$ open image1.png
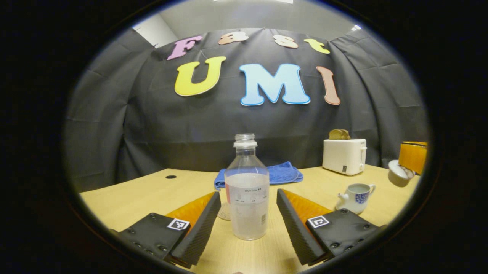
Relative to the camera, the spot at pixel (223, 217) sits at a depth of 22 cm.
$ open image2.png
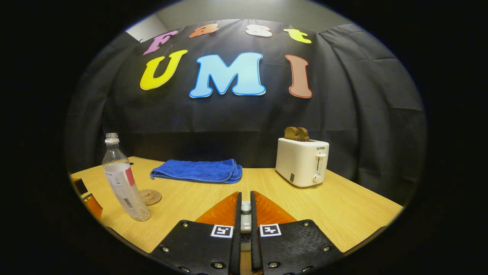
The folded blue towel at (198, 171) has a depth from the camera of 42 cm.
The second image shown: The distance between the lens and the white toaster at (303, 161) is 33 cm.
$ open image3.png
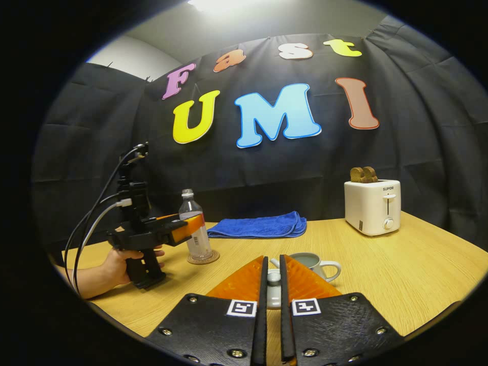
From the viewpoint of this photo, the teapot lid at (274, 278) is 10 cm away.
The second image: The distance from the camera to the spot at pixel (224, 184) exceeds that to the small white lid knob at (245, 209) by 28 cm.
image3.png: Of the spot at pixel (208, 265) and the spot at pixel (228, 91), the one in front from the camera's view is the spot at pixel (208, 265).
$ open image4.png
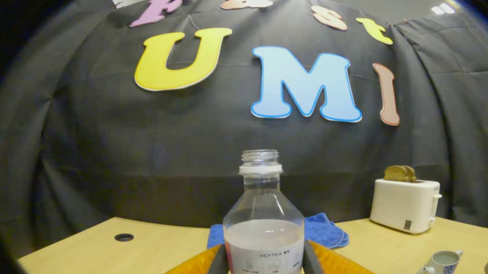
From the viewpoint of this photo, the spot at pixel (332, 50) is 61 cm away.
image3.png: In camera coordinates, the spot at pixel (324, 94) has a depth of 54 cm.
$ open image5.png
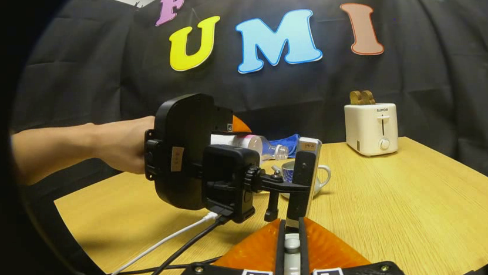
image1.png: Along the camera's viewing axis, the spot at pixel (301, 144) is 57 cm out.
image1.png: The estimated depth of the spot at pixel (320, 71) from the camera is 56 cm.
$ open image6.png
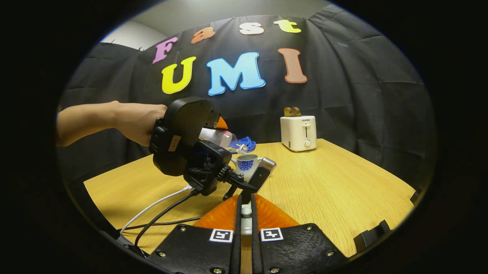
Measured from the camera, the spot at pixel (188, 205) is 22 cm away.
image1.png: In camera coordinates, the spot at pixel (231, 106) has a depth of 58 cm.
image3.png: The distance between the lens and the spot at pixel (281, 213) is 63 cm.
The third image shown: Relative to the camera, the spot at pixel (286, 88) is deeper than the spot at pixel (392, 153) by 15 cm.
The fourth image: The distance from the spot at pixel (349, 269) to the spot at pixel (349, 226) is 51 cm.
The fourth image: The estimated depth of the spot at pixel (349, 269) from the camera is 7 cm.
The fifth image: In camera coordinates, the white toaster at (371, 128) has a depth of 42 cm.
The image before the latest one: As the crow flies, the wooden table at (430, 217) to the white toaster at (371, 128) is 34 cm.
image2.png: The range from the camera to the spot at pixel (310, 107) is 55 cm.
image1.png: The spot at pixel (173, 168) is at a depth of 61 cm.
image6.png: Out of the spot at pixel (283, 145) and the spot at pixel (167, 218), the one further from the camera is the spot at pixel (283, 145).
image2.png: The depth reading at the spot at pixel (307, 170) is 32 cm.
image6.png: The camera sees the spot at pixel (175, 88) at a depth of 72 cm.
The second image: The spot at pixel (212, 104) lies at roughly 51 cm from the camera.
